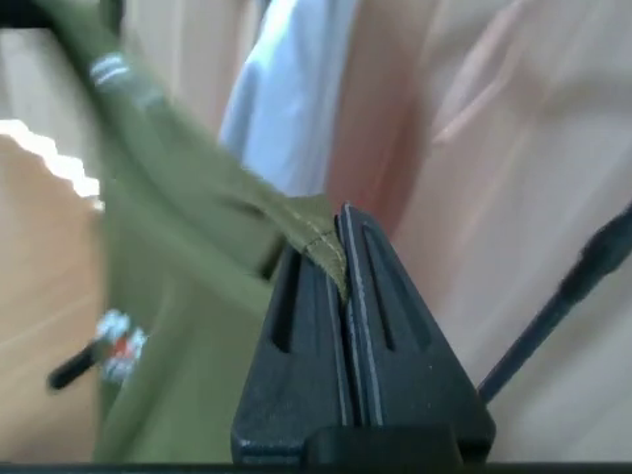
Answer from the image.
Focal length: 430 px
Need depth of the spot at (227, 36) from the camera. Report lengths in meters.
roughly 0.693 meters
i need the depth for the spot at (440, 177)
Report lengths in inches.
roughly 25.0 inches
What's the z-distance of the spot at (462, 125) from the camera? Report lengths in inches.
roughly 23.0 inches
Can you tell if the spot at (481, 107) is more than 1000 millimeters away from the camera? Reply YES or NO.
NO
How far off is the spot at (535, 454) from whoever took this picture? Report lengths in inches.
roughly 29.7 inches
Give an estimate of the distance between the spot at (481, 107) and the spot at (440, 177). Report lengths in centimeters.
roughly 11.4 centimeters
